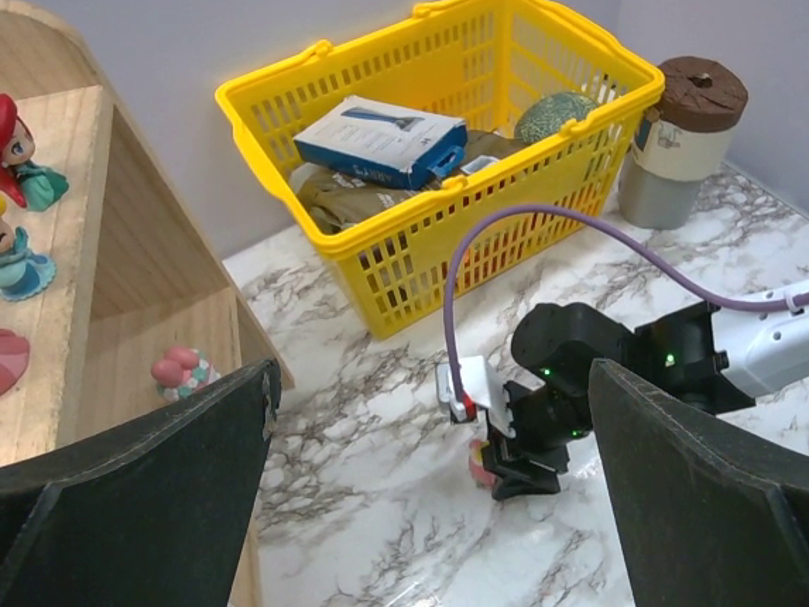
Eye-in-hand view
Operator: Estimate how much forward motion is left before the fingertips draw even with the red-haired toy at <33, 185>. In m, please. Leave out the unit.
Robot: 0.141
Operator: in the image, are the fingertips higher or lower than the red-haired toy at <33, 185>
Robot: lower
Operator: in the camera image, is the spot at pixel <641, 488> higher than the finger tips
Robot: no
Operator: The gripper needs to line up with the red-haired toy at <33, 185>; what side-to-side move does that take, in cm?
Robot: 20.7 left
